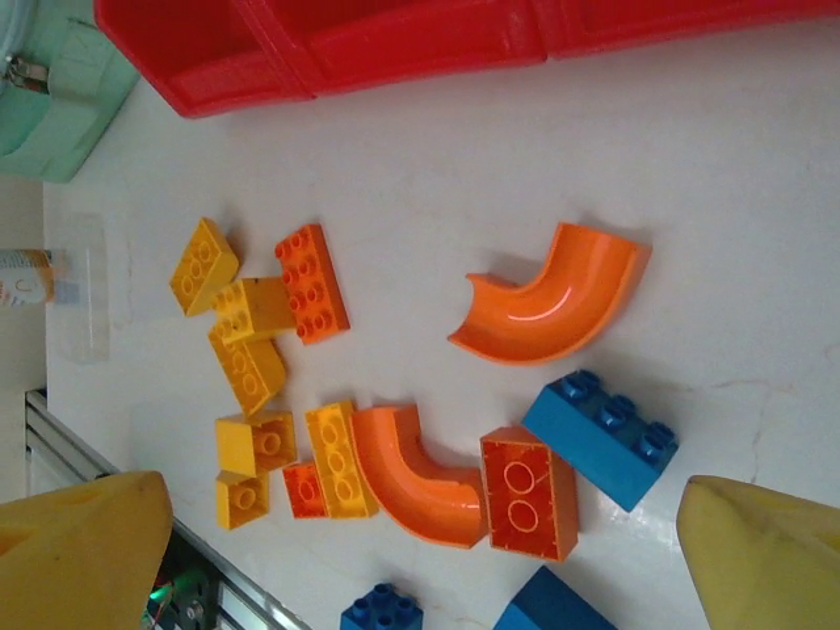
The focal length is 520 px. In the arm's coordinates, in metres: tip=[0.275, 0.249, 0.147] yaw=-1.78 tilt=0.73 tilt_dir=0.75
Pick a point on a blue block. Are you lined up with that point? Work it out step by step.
Blue block: pixel (593, 427)
Spot straight below the gripper: (624, 381)
Offset right in the image ≈ -0.002 m
Offset up in the image ≈ -0.012 m
Image right, in the arm's axes = (cos(yaw), sin(yaw)) = (cos(-1.78), sin(-1.78)) = (-0.208, -0.978)
Image up, in the arm's axes = (-sin(yaw), cos(yaw)) = (0.978, -0.208)
Move = offset right × image right + offset up × image up = -0.002 × (-0.208, -0.978) + (-0.012) × (0.978, -0.208) = (-0.011, 0.004) m
Target = tip + move = (0.275, 0.249) + (-0.011, 0.004) = (0.264, 0.253) m
Length of the move = √((-0.011)² + 0.004²) = 0.012 m
Lined up (within 0.02 m)? 0.012 < 0.02, so yes
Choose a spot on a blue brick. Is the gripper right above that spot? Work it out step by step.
Blue brick: pixel (381, 610)
Spot straight below the gripper: (624, 381)
Offset right in the image ≈ -0.115 m
Offset up in the image ≈ -0.136 m
Image right, in the arm's axes = (cos(yaw), sin(yaw)) = (cos(-1.78), sin(-1.78)) = (-0.208, -0.978)
Image up, in the arm's axes = (-sin(yaw), cos(yaw)) = (0.978, -0.208)
Move = offset right × image right + offset up × image up = -0.115 × (-0.208, -0.978) + (-0.136) × (0.978, -0.208) = (-0.109, 0.141) m
Target = tip + move = (0.275, 0.249) + (-0.109, 0.141) = (0.166, 0.390) m
Length of the move = √((-0.109)² + 0.141²) = 0.178 m
Lined up (within 0.02 m)? 0.178 ≥ 0.02, so no
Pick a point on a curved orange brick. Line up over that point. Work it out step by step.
Curved orange brick: pixel (436, 502)
Spot straight below the gripper: (624, 381)
Offset right in the image ≈ -0.084 m
Offset up in the image ≈ -0.069 m
Image right, in the arm's axes = (cos(yaw), sin(yaw)) = (cos(-1.78), sin(-1.78)) = (-0.208, -0.978)
Image up, in the arm's axes = (-sin(yaw), cos(yaw)) = (0.978, -0.208)
Move = offset right × image right + offset up × image up = -0.084 × (-0.208, -0.978) + (-0.069) × (0.978, -0.208) = (-0.050, 0.097) m
Target = tip + move = (0.275, 0.249) + (-0.050, 0.097) = (0.225, 0.346) m
Length of the move = √((-0.050)² + 0.097²) = 0.109 m
Lined up before moving (within 0.02 m)? 0.109 ≥ 0.02, so no
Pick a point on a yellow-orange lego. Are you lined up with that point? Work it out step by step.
Yellow-orange lego: pixel (208, 265)
Spot straight below the gripper: (624, 381)
Offset right in the image ≈ -0.257 m
Offset up in the image ≈ 0.048 m
Image right, in the arm's axes = (cos(yaw), sin(yaw)) = (cos(-1.78), sin(-1.78)) = (-0.208, -0.978)
Image up, in the arm's axes = (-sin(yaw), cos(yaw)) = (0.978, -0.208)
Move = offset right × image right + offset up × image up = -0.257 × (-0.208, -0.978) + 0.048 × (0.978, -0.208) = (0.100, 0.241) m
Target = tip + move = (0.275, 0.249) + (0.100, 0.241) = (0.375, 0.490) m
Length of the move = √(0.100² + 0.241²) = 0.261 m
Lined up (within 0.02 m)? 0.261 ≥ 0.02, so no
